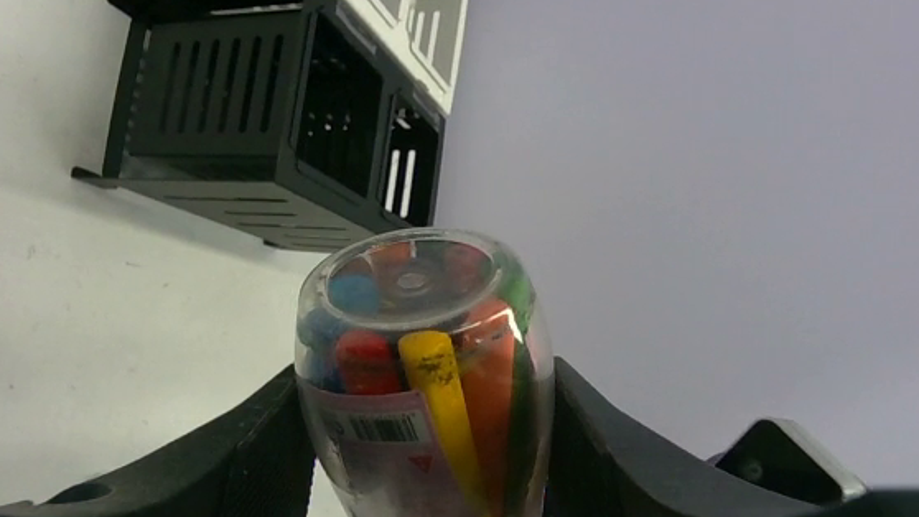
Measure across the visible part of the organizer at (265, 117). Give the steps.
Physical size: about 20.8 cm
Edges: (120, 74), (442, 136)
Size in the image = sqrt((442 - 120)^2 + (136 - 74)^2) = 328 px
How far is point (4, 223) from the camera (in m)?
0.306
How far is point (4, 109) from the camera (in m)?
0.302
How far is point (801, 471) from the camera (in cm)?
23.2
